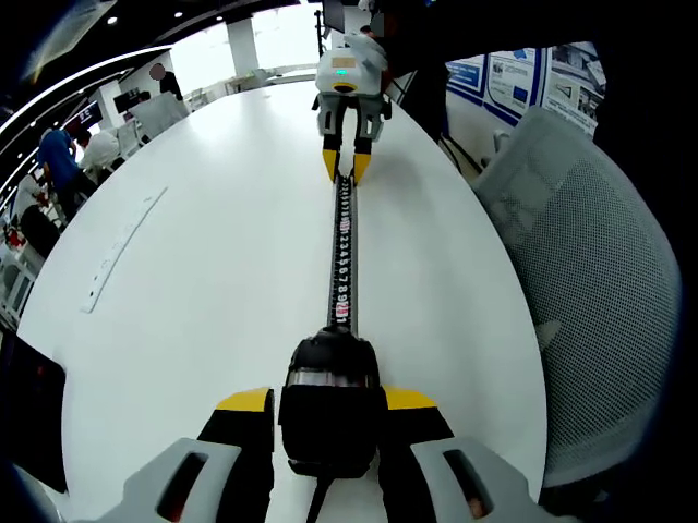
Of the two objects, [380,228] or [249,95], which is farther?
[249,95]

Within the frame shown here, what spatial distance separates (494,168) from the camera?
268 millimetres

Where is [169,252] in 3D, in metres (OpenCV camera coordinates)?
(-0.224, -0.033, 0.253)

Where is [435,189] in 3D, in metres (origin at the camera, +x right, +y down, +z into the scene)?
(0.147, -0.130, 0.304)

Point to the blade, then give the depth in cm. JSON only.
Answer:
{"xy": [344, 251], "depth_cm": 23.1}

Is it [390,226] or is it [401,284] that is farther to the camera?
[390,226]

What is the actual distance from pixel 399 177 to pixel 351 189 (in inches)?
3.49

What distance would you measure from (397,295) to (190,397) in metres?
0.209

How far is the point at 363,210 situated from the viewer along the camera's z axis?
0.274 meters

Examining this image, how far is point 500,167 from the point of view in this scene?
259mm

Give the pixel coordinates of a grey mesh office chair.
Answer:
(589, 274)

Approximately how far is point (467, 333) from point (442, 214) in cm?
16.2

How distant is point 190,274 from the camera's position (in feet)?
0.752

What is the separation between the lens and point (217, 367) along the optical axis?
0.557 ft

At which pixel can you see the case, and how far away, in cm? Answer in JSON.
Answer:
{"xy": [329, 406], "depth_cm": 7.8}

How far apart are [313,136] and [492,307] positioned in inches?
18.08

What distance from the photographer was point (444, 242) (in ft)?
0.794

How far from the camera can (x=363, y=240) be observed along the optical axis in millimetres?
246

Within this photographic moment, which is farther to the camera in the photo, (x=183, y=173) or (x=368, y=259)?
(x=183, y=173)

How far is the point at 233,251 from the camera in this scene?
245mm
